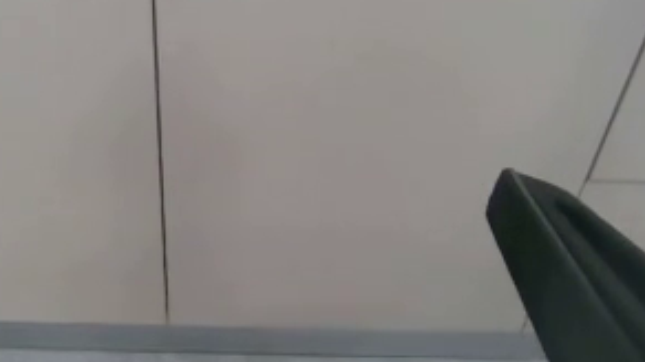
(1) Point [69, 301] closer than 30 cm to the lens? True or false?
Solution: False
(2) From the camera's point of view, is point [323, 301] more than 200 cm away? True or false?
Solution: False
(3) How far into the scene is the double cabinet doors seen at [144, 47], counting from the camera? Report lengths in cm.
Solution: Around 60.6 cm
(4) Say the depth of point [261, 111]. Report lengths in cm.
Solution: Around 66.3 cm
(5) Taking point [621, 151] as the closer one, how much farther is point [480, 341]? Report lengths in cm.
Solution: Around 24.1 cm
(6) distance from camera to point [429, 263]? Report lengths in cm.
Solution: Around 81.7 cm
